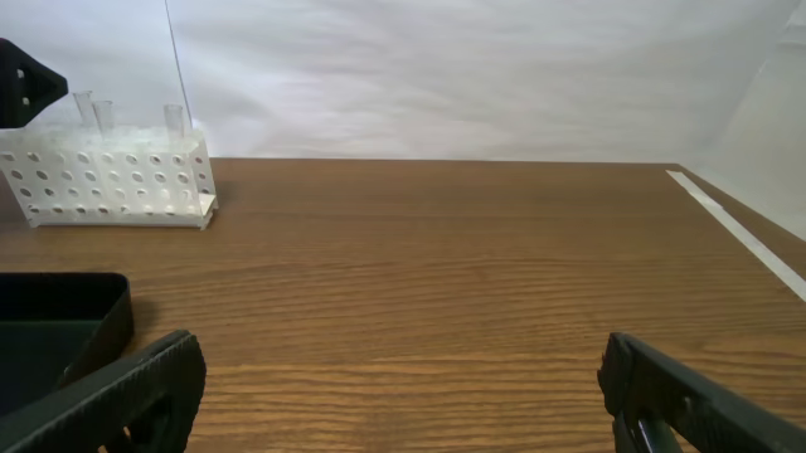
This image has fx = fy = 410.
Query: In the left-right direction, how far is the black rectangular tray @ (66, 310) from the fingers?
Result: left by 26.8cm
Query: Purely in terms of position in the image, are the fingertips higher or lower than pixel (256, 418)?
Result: higher
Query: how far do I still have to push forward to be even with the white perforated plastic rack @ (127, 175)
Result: 31.1cm
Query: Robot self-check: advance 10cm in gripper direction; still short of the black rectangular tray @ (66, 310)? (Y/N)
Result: Y
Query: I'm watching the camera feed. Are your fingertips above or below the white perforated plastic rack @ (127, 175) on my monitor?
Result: below
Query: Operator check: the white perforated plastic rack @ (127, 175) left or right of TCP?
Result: left
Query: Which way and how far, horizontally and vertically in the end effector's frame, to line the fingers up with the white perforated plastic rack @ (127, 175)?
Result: left by 28.1cm, down by 7.3cm
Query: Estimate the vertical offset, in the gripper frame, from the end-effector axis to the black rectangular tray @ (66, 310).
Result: down by 13.5cm
